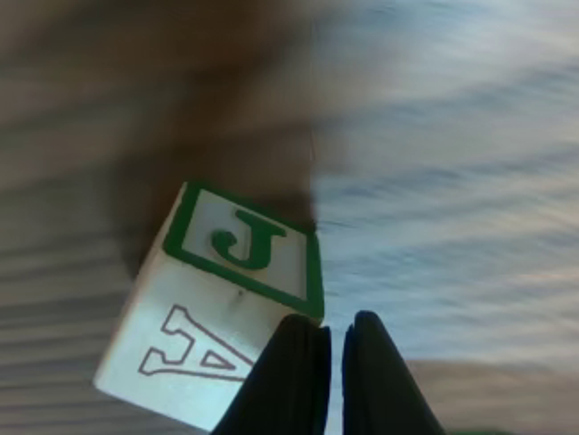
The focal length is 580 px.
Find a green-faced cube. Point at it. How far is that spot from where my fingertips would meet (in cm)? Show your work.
Where the fingertips would meet: pixel (306, 345), depth ≈ 9.5 cm
Green-faced cube: pixel (232, 266), depth ≈ 10.2 cm
Forward = object depth - fingertip depth = 10.2 - 9.5 = 0.7 cm
Right of the fingertips ≈ -1.3 cm
Down from the fingertips ≈ -1.2 cm
Straight-line distance = √(forward² + right² + down²) = √(0.7² + (-1.3)² + (-1.2)²) = 1.9 cm
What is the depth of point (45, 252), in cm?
12.3
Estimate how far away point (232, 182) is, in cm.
11.8
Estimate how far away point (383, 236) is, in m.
0.12
